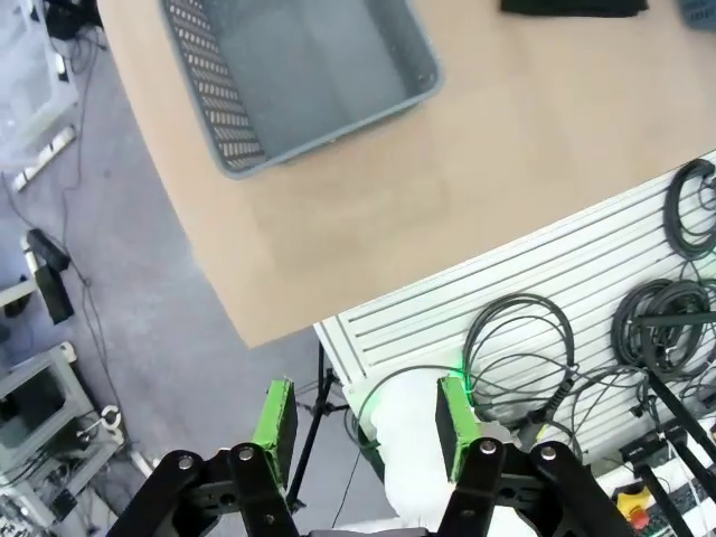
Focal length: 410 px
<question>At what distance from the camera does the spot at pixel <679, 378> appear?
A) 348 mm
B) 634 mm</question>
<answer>B</answer>
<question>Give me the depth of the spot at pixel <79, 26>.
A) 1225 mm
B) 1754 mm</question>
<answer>A</answer>
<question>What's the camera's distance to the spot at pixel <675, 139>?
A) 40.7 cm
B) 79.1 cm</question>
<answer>A</answer>
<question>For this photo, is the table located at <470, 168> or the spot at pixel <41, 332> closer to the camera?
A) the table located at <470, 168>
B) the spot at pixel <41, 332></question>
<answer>A</answer>
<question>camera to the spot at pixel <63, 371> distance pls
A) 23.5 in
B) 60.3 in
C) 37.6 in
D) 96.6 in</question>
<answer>B</answer>
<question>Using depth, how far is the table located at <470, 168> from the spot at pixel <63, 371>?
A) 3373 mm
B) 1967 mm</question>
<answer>B</answer>
